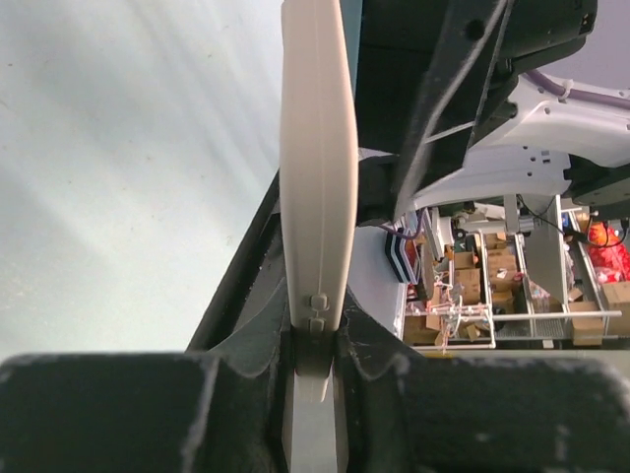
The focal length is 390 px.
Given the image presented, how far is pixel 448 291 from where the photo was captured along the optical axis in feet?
13.723

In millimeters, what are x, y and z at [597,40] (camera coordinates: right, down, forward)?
(442, -315, 605)

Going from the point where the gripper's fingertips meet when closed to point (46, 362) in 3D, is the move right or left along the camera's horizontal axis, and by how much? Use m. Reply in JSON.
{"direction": "left", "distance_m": 0.023}

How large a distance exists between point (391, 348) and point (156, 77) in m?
0.358

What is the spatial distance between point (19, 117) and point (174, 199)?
0.429 ft

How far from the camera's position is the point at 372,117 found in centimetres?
20.6

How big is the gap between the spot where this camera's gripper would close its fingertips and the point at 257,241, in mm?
324

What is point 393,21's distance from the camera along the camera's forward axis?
180mm

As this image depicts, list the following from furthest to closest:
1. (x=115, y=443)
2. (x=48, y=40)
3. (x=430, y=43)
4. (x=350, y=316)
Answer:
(x=48, y=40) → (x=430, y=43) → (x=350, y=316) → (x=115, y=443)

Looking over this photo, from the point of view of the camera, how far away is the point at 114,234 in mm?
291

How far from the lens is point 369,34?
18.6 centimetres

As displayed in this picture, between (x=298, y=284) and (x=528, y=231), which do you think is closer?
(x=298, y=284)

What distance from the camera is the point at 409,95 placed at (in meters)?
0.195

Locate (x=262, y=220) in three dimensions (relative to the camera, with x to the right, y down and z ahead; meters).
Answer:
(-0.070, -0.024, 0.482)

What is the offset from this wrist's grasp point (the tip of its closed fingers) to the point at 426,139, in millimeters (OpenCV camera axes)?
(51, -63, 26)

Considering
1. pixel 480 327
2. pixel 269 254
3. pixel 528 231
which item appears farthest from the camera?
pixel 480 327

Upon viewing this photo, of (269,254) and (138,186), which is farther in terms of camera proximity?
(269,254)

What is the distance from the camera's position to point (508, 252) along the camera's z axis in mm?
4429

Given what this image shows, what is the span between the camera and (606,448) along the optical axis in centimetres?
3.0

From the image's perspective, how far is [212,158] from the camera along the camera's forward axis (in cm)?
40.6

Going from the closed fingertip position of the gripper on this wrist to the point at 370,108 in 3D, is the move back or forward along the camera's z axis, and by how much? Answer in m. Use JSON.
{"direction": "forward", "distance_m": 0.054}

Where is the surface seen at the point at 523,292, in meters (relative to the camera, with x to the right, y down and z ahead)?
(2.331, 0.598, 4.349)

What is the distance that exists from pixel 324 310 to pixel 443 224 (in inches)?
61.47

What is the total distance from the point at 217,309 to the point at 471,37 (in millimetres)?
321

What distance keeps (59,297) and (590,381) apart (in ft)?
0.951

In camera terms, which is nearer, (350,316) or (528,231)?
(350,316)

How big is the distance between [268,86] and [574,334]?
487.1cm
